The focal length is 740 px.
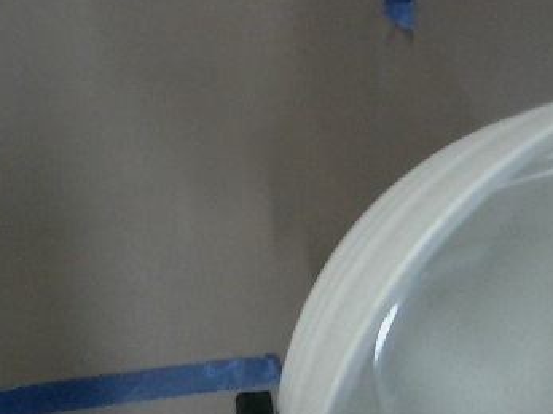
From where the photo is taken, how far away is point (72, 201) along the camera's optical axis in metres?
0.19

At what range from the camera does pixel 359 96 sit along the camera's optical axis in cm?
19.9

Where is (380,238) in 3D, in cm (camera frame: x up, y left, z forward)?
(-0.6, -2.0, 14.3)

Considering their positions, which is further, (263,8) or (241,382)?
(241,382)

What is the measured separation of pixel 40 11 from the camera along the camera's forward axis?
173mm

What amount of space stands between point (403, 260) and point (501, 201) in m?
0.07

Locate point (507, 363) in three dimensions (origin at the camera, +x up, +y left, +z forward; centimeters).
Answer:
(-4.2, -6.2, 20.7)

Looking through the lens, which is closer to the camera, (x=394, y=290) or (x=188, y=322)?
(x=394, y=290)

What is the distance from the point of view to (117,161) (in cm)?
18.8

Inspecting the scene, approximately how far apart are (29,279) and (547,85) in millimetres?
152

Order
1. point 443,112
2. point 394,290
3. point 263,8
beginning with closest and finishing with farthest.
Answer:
point 394,290
point 263,8
point 443,112

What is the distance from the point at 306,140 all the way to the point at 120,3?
60 millimetres

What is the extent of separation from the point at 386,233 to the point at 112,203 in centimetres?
8.0

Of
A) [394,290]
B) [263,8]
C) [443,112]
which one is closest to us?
[394,290]

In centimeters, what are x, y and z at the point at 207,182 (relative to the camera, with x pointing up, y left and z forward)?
(0.7, 1.8, 19.6)

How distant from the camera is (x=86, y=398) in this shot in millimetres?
205

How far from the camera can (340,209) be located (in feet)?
0.68

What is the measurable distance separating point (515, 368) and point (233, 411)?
0.08 metres

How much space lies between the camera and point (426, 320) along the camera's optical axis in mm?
202

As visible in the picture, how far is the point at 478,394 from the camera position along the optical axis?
20.7cm

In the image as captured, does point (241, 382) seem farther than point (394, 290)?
Yes

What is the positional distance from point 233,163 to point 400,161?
47 mm

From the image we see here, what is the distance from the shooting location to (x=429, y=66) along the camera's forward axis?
20.2 centimetres
